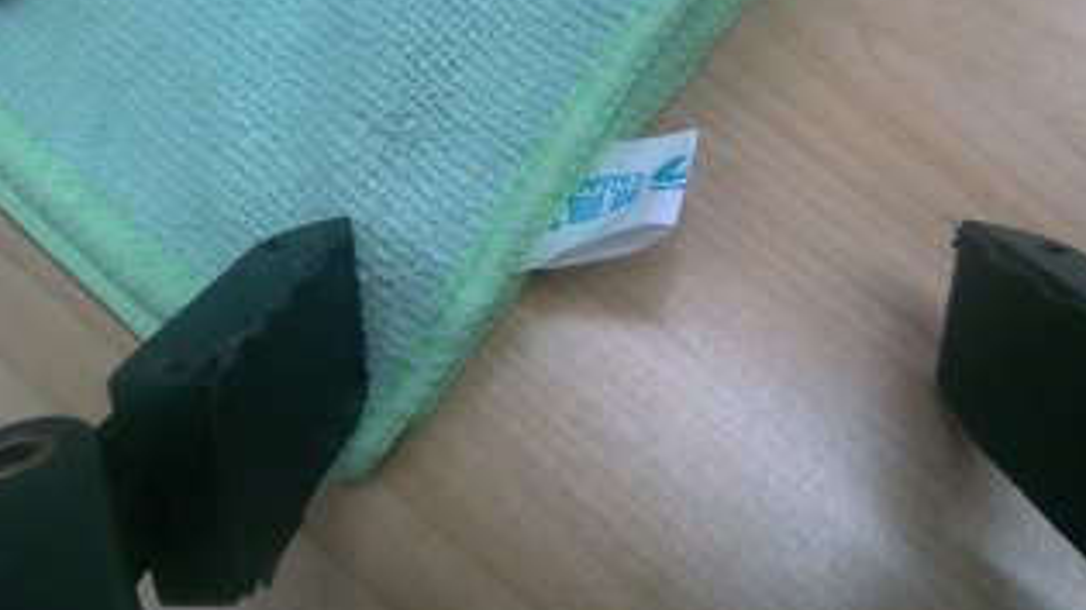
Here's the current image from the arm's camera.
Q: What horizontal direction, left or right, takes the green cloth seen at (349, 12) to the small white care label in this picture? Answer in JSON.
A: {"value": "right"}
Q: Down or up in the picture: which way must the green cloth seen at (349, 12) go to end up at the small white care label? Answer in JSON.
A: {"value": "down"}
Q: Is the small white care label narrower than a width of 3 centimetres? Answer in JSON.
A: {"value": true}
